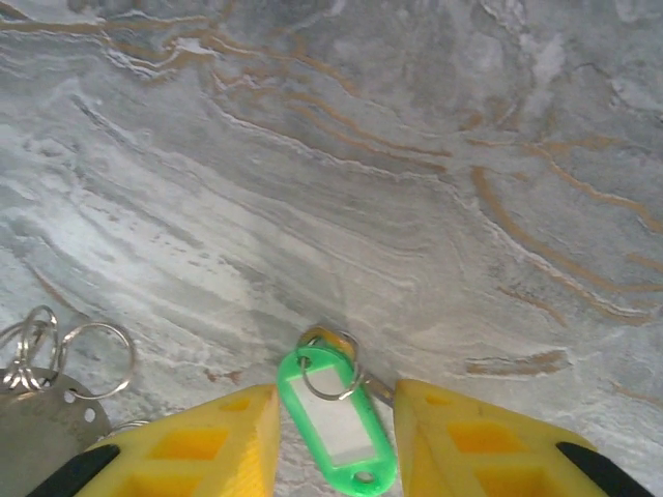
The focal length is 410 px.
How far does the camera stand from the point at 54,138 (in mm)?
116

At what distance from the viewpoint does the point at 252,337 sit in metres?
0.115

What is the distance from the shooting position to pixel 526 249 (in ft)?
0.313

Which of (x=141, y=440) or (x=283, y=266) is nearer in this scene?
(x=141, y=440)

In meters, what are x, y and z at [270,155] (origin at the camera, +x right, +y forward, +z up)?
(-0.016, 0.104, 0.024)

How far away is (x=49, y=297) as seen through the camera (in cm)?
12.7

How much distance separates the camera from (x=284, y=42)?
0.322ft

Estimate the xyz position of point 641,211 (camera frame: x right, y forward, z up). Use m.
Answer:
(0.069, 0.089, 0.008)

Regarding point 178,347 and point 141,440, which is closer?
point 141,440

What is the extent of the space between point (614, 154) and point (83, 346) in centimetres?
15.6

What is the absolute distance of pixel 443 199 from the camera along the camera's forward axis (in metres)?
0.097

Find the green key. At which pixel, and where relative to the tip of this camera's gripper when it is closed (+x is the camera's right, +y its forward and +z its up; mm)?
[337, 419], offset (0, 17, -12)

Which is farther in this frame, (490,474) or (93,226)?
(93,226)

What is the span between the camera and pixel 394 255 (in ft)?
0.336

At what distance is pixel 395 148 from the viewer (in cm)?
9.7

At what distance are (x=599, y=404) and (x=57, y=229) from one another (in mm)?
157

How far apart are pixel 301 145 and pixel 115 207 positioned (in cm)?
5.9

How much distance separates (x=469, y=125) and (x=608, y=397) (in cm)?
7.4
